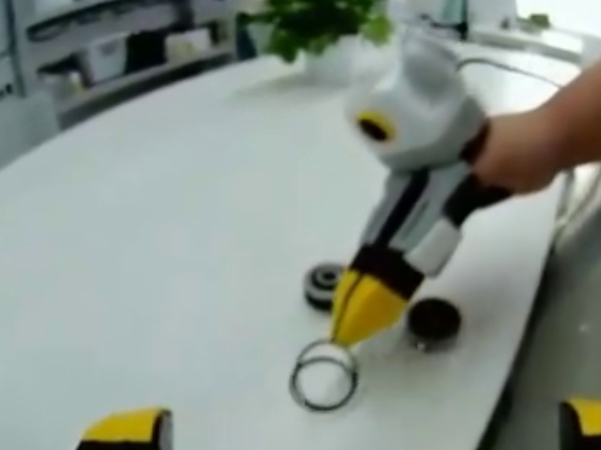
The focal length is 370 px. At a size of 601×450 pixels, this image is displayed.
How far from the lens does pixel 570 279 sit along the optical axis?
0.922ft

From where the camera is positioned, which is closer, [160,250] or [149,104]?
[160,250]

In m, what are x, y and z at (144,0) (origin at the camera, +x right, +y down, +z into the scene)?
(-1.217, -1.639, 2.186)

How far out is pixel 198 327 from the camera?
290 millimetres

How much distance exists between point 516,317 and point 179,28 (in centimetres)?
305.4

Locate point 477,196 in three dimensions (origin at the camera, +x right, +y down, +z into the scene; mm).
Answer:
(105, -18, 202)

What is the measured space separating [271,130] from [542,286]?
0.508 metres

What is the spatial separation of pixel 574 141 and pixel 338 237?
0.776 feet

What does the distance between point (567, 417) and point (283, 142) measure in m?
0.564

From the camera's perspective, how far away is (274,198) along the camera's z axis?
445 millimetres

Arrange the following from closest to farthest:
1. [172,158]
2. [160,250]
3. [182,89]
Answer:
[160,250] → [172,158] → [182,89]

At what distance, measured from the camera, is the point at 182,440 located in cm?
20.7

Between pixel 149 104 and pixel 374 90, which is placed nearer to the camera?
pixel 374 90

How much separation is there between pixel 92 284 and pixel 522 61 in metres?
1.637

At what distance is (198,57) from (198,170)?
2.159m

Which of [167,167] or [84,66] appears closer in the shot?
[167,167]

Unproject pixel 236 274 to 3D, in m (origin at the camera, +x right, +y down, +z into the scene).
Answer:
(-0.061, 0.045, 0.339)

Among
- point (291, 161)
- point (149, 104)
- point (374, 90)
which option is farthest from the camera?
point (149, 104)

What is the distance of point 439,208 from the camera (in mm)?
200

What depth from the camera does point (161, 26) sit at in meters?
2.428

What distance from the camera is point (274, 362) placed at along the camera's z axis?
25.5 centimetres

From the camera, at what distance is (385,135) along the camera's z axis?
21.9 centimetres

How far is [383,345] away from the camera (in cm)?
25.6
